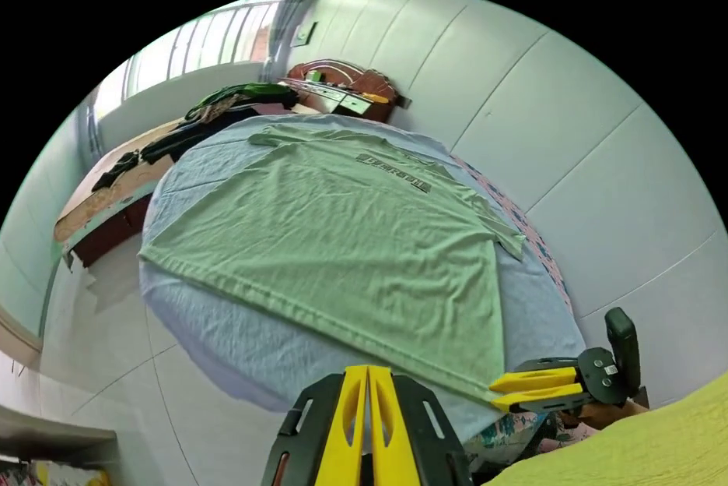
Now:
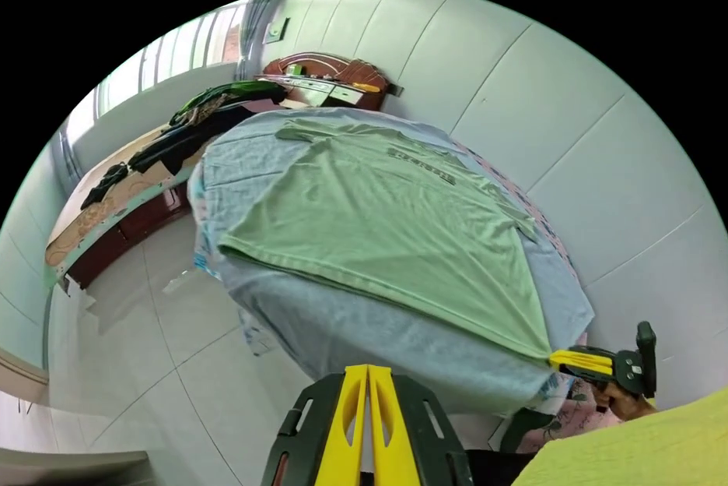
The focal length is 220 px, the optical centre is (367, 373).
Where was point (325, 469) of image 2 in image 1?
on the gripper
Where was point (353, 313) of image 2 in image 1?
[224, 325]
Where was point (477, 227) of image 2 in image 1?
[437, 236]
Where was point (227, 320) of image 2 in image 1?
hidden
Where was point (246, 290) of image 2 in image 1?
[150, 297]
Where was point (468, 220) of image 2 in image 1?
[427, 227]
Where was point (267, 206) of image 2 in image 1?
[194, 213]
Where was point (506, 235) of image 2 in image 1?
[478, 248]
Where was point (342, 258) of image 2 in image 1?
[236, 265]
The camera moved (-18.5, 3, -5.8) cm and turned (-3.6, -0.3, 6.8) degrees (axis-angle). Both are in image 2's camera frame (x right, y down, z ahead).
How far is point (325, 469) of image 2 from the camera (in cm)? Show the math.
Match in image 1: it moves with the camera, so can't triangulate
Estimated depth ≈ 7.0 cm
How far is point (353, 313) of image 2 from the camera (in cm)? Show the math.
Match in image 1: (224, 325)
Lens distortion: too large to triangulate
Estimated depth ≈ 32.2 cm
